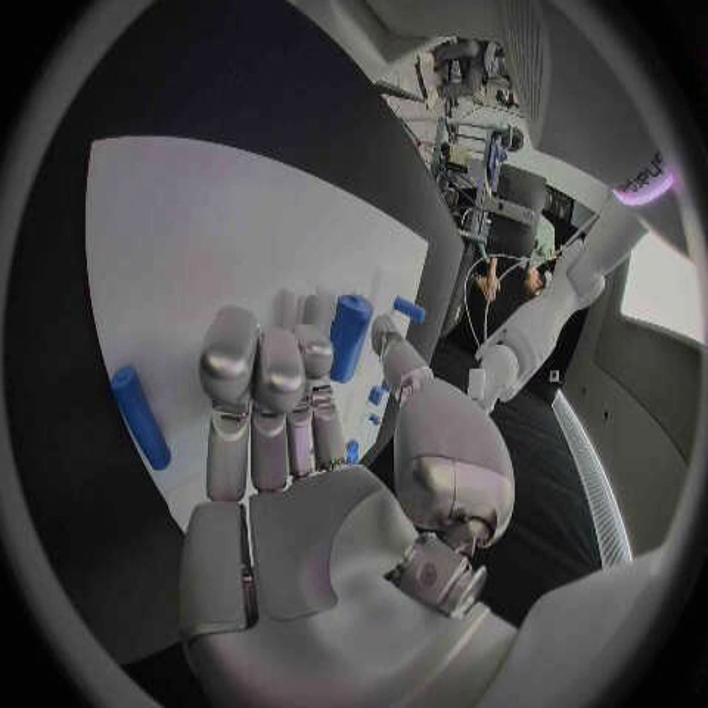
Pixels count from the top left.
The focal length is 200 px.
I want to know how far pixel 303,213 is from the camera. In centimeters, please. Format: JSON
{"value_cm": 12.1}
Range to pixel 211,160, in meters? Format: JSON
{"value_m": 0.067}
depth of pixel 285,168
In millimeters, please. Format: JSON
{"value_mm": 100}
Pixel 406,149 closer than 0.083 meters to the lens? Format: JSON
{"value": false}
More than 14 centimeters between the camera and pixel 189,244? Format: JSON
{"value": false}
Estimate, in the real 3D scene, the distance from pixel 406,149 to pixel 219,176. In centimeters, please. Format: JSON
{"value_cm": 20.6}
